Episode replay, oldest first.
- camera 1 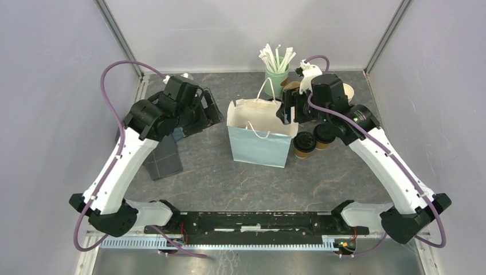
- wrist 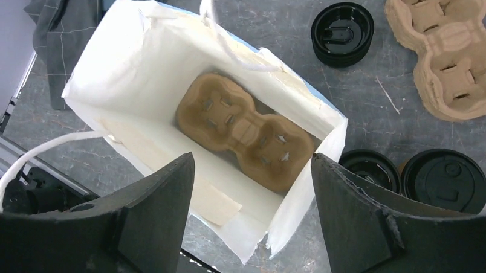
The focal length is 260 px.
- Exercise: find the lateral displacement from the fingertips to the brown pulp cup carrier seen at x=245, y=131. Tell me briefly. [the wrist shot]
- Just about 0.5 inches to the left.
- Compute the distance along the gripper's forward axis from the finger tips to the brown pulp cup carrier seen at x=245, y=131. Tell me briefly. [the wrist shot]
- 6.6 inches more.
